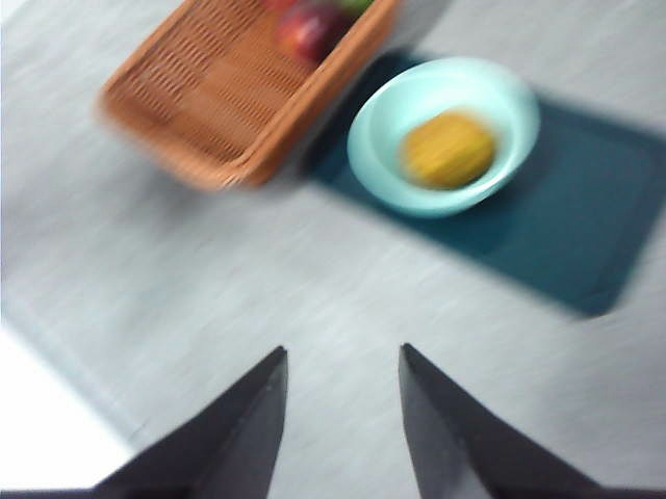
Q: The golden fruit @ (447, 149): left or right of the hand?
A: right
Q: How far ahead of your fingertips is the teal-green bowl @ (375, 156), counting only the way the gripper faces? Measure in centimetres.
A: 26.1
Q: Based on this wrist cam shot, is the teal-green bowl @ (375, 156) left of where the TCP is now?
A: No
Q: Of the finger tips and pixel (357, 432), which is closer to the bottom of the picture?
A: Pixel (357, 432)
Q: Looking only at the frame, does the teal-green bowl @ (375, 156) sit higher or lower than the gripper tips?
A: Higher
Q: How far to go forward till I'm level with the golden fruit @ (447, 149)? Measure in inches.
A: 9.7
